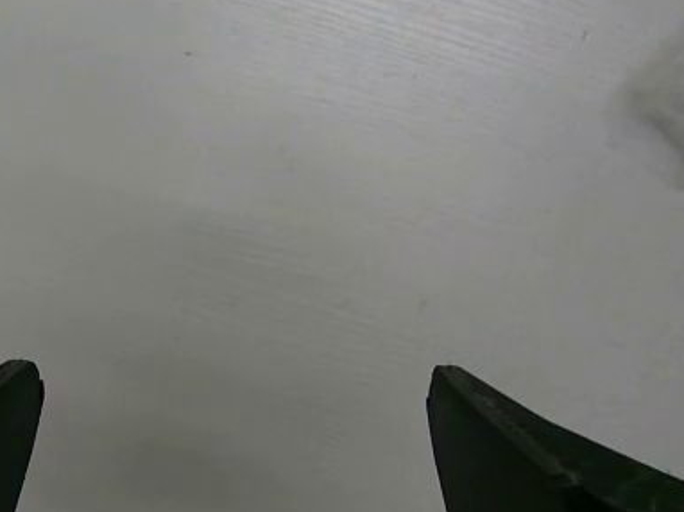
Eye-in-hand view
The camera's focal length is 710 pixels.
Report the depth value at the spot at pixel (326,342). 36.6cm
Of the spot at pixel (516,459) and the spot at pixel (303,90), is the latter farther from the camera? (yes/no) yes
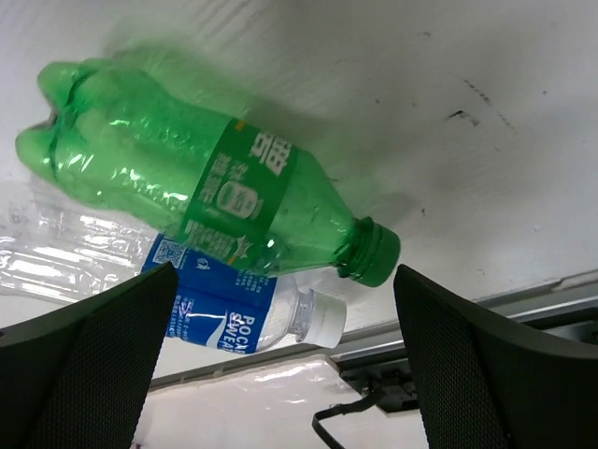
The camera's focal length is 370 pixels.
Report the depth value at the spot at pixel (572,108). 15.3cm
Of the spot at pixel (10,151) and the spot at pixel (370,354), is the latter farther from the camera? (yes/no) yes
